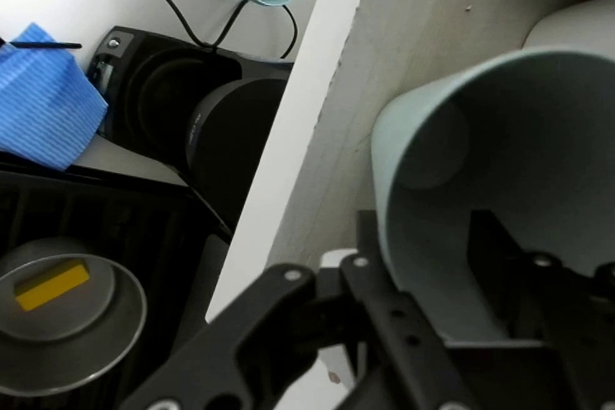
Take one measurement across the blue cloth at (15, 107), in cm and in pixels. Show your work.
Real size ~ 13.0 cm
Opposite edges: (0, 148), (39, 48)
Apparent size = sqrt((39 - 0)**2 + (148 - 48)**2) = 107 px
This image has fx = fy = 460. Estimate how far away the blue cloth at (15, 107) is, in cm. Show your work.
Depth = focal length * real size / apparent size = 460 * 13.0 / 107 = 55.9 cm
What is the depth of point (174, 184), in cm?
70.3
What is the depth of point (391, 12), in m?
0.226
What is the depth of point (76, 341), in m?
0.639
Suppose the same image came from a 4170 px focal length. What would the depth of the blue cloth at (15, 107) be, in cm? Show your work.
Depth = focal length * real size / apparent size = 4170 * 13.0 / 107 = 506.6 cm
